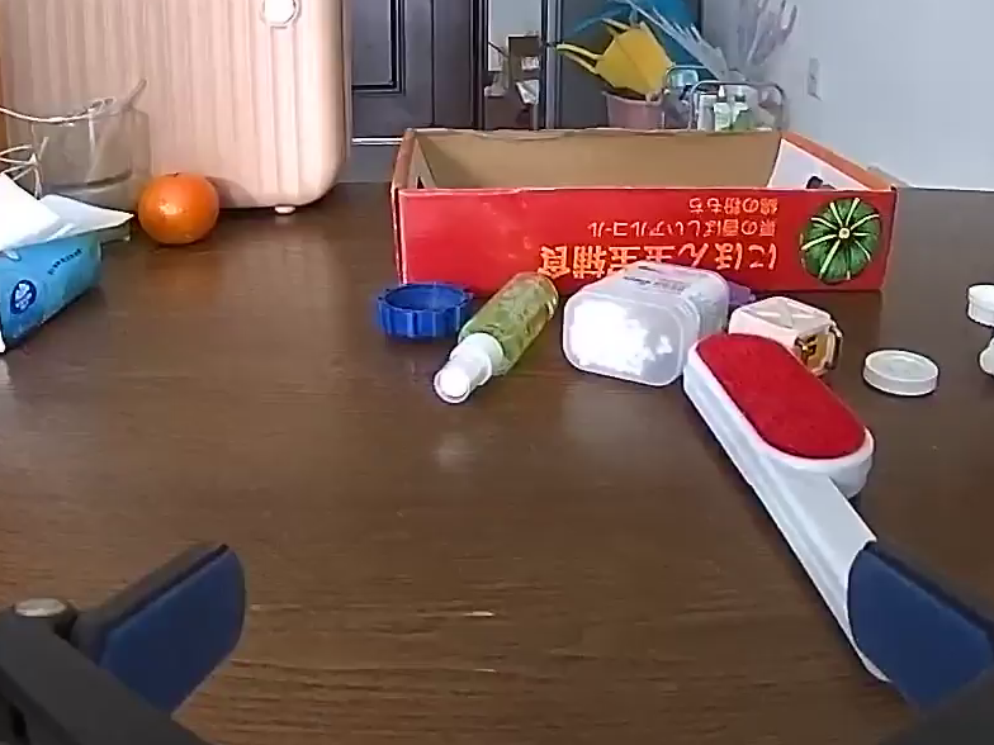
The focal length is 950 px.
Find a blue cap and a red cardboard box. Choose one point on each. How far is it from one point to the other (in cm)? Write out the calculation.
Blue cap: at (410, 311), depth ≈ 51.6 cm
Red cardboard box: at (761, 208), depth ≈ 58.4 cm
Offset across the image ≈ 21.9 cm
Depth offset = 58.4 − 51.6 = 6.8 cm
Distance = √(offset across the image² + depth offset²) = √(21.9² + 6.8²) = 22.9 cm
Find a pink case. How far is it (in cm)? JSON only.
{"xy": [226, 13], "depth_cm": 69.9}
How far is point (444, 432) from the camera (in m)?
0.427
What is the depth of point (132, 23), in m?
0.689
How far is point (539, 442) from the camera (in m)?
0.417
